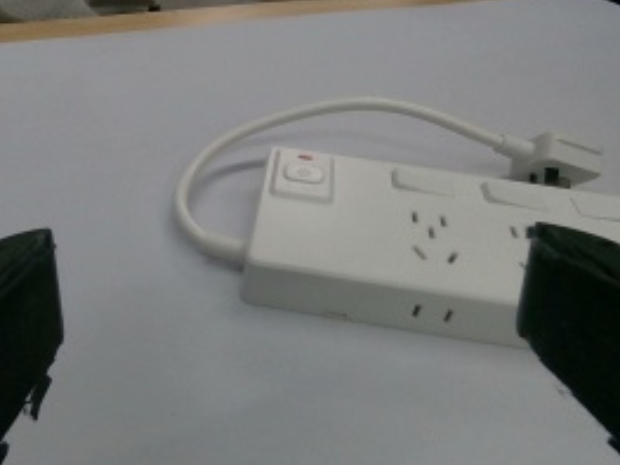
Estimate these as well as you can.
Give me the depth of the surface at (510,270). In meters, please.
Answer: 0.222m.
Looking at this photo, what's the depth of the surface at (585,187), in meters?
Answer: 0.324m.
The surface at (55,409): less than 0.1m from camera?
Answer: No.
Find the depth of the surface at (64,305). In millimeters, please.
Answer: 197mm.
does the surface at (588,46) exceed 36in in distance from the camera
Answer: No.
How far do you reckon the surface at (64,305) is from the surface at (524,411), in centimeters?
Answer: 18.0cm.
